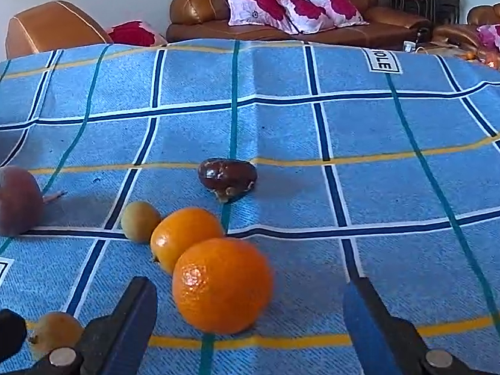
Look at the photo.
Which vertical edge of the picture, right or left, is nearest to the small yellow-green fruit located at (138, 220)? Left
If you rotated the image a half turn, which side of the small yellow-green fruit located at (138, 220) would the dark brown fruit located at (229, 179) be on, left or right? Left
